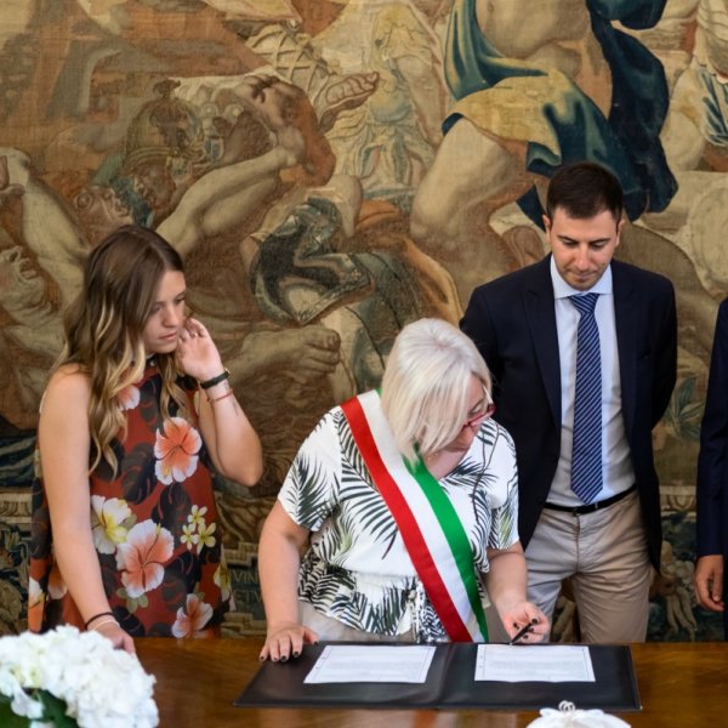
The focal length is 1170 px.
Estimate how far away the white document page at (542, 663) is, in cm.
286.9
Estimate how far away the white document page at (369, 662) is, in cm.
286.3
